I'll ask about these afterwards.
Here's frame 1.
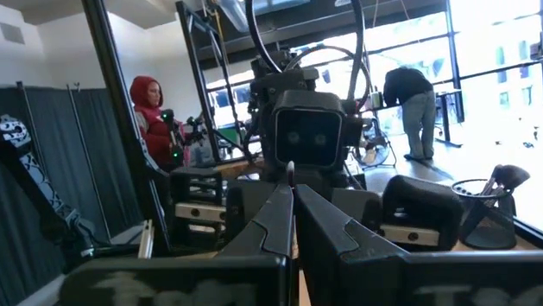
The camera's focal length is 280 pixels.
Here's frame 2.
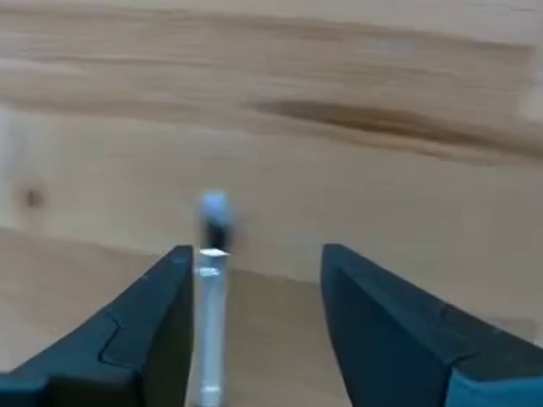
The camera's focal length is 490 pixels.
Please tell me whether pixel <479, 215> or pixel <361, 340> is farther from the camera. Pixel <479, 215>.
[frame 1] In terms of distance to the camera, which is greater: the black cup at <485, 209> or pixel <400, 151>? Pixel <400, 151>.
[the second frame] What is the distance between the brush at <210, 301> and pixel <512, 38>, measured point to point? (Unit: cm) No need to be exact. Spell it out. Nine centimetres.
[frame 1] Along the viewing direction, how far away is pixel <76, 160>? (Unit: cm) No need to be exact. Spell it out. Two hundred ninety-seven centimetres.
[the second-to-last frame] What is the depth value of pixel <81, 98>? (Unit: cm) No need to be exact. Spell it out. Three hundred eleven centimetres.
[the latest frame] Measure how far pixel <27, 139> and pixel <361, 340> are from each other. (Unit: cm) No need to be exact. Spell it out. Ten centimetres.
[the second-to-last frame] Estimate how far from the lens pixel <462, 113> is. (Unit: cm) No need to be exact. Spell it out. Three hundred eighty-six centimetres.
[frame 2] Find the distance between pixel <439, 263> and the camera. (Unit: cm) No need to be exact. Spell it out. Twelve centimetres.
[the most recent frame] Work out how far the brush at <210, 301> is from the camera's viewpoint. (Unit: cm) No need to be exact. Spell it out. Thirteen centimetres.
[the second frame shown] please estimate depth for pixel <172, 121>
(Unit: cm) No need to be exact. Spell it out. Twelve centimetres.
